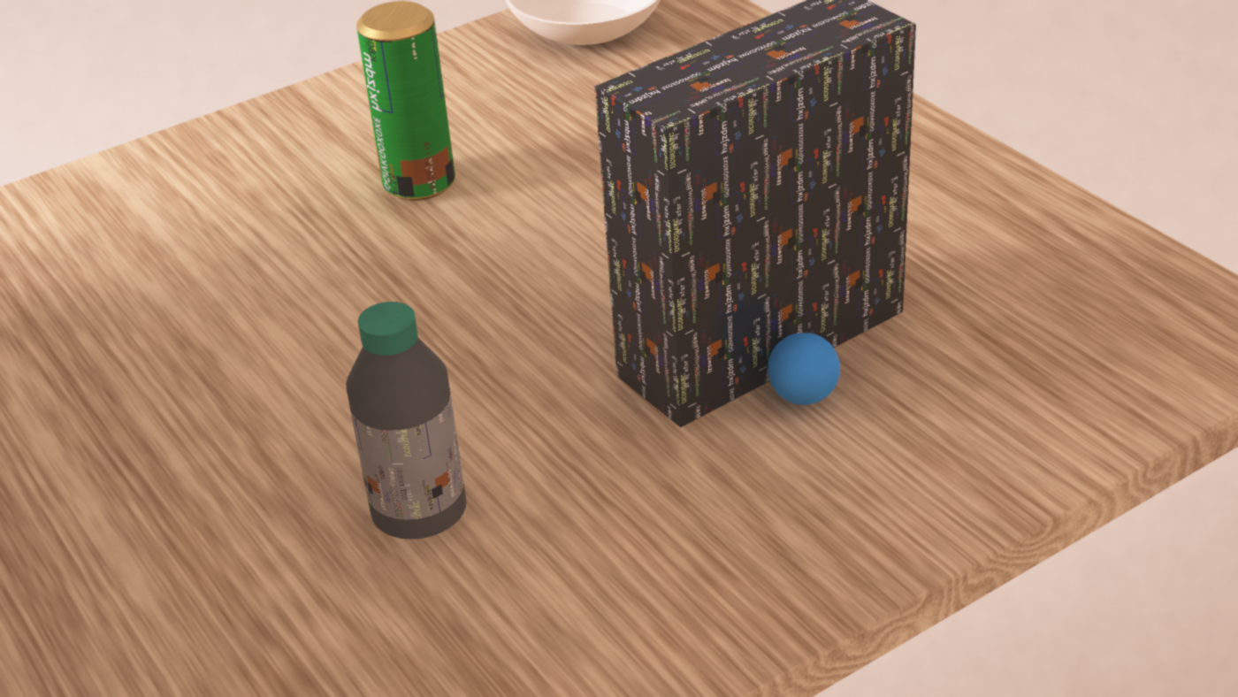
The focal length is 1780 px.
What's the z-distance of the ball located at x=804, y=368 from the camera? (Unit: millimetres) Roughly is fine. Use a full sentence.
From the viewpoint of this photo, the ball located at x=804, y=368 is 1035 millimeters away.
Which is farther from the spot the photo was taken from, the can located at x=407, y=99 or the bottle located at x=404, y=426? Use a full sentence.
Between the can located at x=407, y=99 and the bottle located at x=404, y=426, the more distant from the lens is the can.
camera to the point at x=357, y=57 longer than camera to the box located at x=755, y=197?
yes
Find out if the point at x=719, y=381 is farther than 700 millimeters from the camera
yes
what is distance of the point at x=824, y=210 to the camera
(Unit: millimetres) Roughly is fine. Use a full sentence.
Seen from the camera, the point at x=824, y=210 lies at a depth of 1037 millimeters.
Find the difference in distance from the camera, the point at x=433, y=27 versus the point at x=717, y=494. (Unit: millimetres) Roughly is fine. Use a full sentence.
The depth of the point at x=433, y=27 minus the depth of the point at x=717, y=494 comes out to 204 millimeters.
